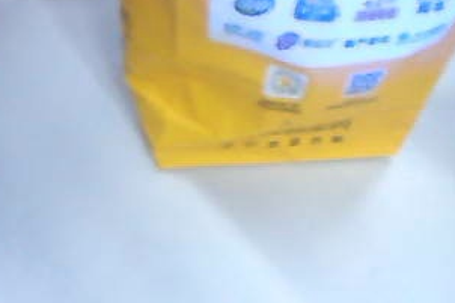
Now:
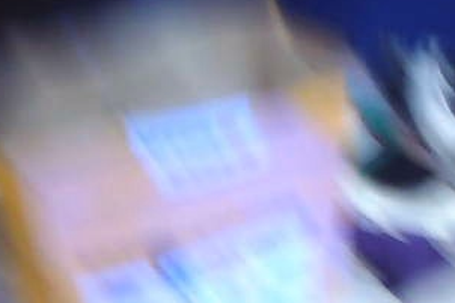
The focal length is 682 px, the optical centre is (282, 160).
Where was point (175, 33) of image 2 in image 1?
out of view
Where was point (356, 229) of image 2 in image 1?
out of view
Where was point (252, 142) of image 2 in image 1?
out of view
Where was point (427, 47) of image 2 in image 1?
out of view
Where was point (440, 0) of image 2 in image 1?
out of view
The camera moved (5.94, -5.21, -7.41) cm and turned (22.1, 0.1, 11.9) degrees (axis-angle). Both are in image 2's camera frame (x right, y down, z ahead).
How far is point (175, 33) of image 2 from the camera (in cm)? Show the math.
Match in image 1: out of view, so can't triangulate
Estimated depth ≈ 36.7 cm
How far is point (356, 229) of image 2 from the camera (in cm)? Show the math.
Match in image 1: out of view, so can't triangulate
Estimated depth ≈ 61.8 cm
